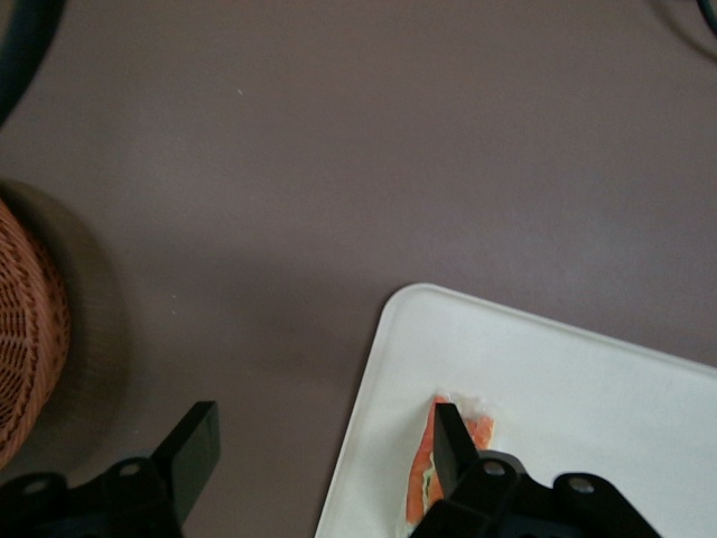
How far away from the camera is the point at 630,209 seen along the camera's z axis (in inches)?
13.20

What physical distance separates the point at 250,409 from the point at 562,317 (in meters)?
0.270

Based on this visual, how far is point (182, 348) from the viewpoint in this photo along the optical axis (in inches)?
14.88

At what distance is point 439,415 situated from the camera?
5.51 inches

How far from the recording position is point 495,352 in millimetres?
348

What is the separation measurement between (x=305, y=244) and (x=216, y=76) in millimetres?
162

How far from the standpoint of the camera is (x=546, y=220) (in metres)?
0.342

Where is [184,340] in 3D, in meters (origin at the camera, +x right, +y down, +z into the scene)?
(-0.154, 0.057, 0.378)

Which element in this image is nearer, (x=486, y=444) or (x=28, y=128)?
(x=486, y=444)

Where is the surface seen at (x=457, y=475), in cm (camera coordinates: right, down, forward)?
(2.6, 5.4, 11.5)

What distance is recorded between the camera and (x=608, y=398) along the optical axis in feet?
1.119

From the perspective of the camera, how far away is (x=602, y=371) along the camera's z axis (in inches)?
13.41

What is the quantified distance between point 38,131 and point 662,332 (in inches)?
21.71

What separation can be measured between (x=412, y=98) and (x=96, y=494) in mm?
331

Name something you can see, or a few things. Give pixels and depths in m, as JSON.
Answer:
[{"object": "tray", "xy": [583, 405], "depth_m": 0.344}, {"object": "sandwich", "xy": [422, 485], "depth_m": 0.331}]

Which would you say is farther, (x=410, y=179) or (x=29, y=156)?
(x=29, y=156)

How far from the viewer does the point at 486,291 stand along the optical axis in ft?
1.145
